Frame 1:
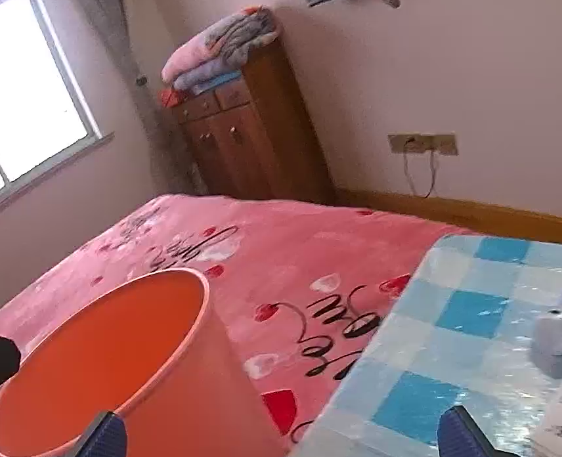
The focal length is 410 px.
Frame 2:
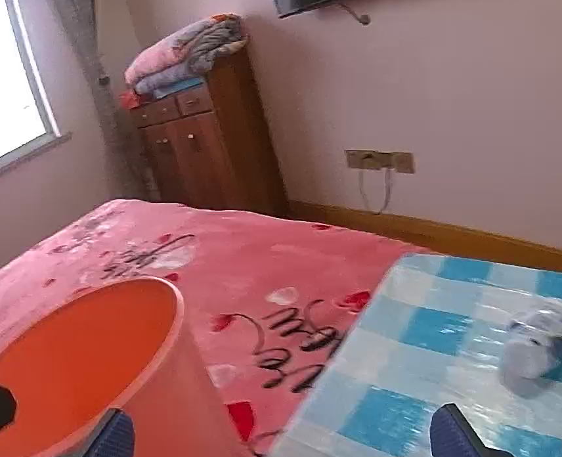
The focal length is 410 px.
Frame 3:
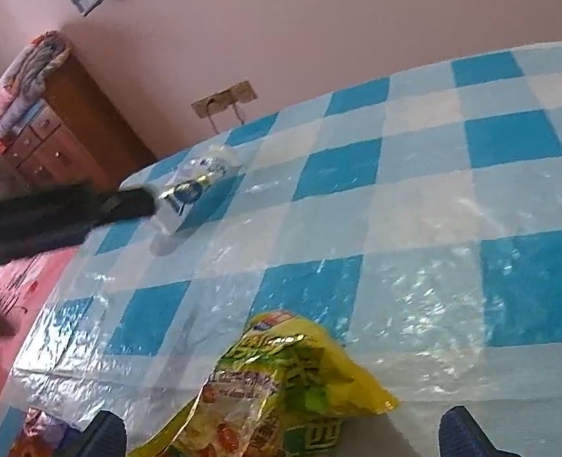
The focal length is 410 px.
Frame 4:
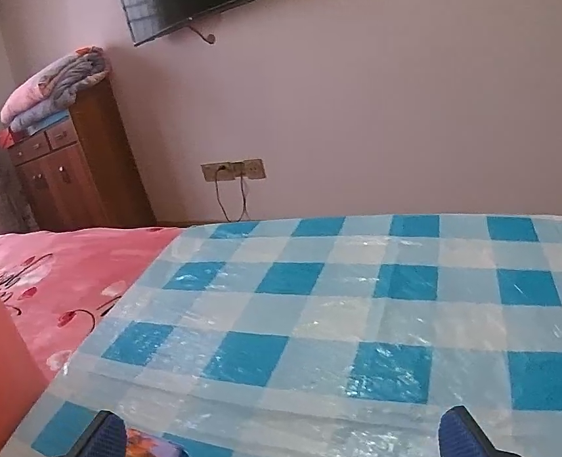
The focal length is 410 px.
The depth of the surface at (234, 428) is 24 cm.
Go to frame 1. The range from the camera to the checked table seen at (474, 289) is 35 cm.
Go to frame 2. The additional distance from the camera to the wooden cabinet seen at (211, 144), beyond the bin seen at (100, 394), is 166 cm.
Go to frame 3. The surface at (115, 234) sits 38 cm from the camera.
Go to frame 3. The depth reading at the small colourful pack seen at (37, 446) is 17 cm.
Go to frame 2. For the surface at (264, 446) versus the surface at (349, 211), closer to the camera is the surface at (264, 446).
